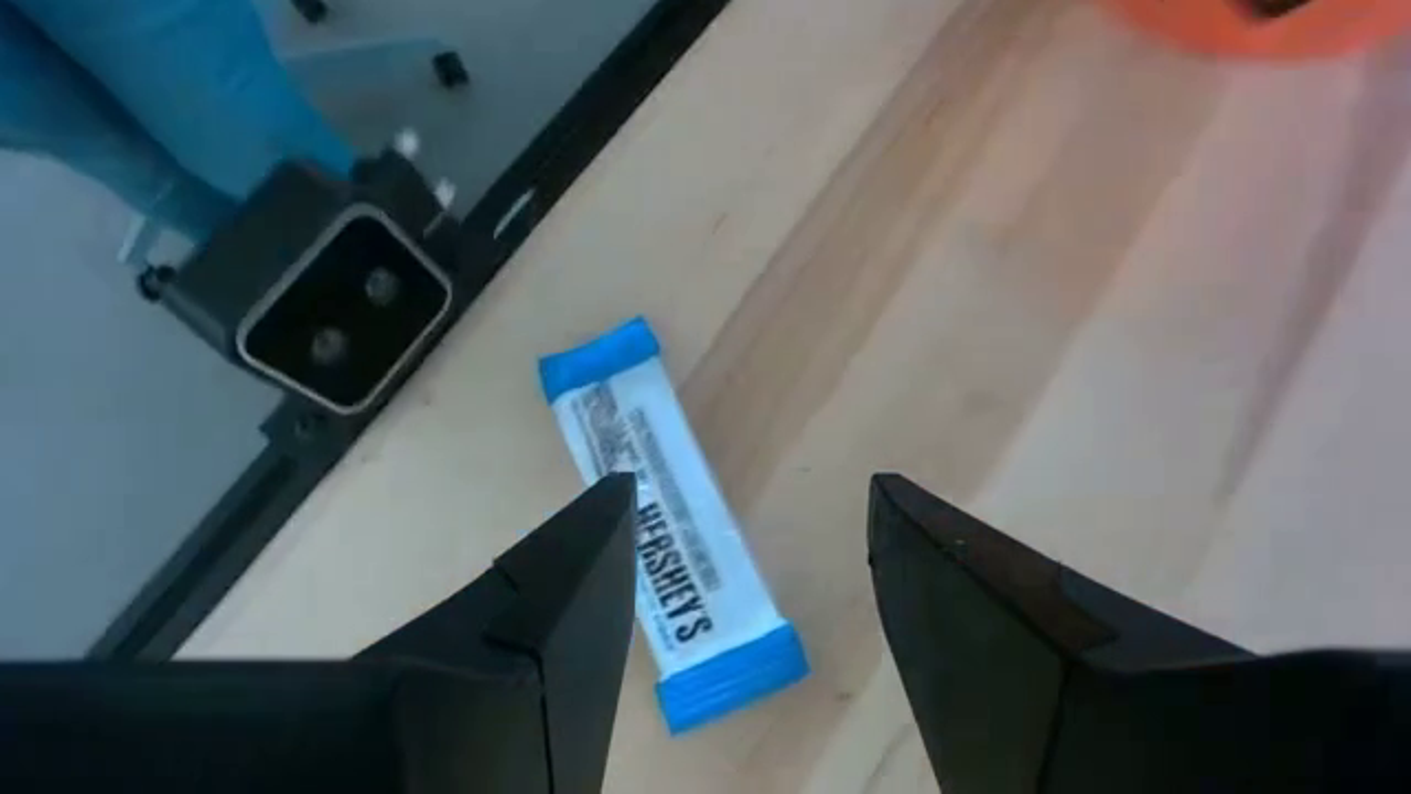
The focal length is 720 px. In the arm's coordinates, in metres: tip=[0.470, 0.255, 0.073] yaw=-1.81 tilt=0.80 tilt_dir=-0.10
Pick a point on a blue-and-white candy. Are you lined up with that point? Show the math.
Blue-and-white candy: at (666, 541)
Going straight down, the gripper lands at: (785, 587)
Error right in the image ≈ -0.026 m
Error up in the image ≈ 0.009 m
Image right, in the arm's axes = (cos(yaw), sin(yaw)) = (cos(-1.81), sin(-1.81)) = (-0.237, -0.972)
Image up, in the arm's axes = (-sin(yaw), cos(yaw)) = (0.972, -0.237)
Move = error right × image right + error up × image up = -0.026 × (-0.237, -0.972) + 0.009 × (0.972, -0.237) = (0.015, 0.023) m
Target = tip + move = (0.470, 0.255) + (0.015, 0.023) = (0.485, 0.278) m
Length of the move = √(0.015² + 0.023²) = 0.027 m
Lined up (within 0.02 m)? 0.027 ≥ 0.02, so no
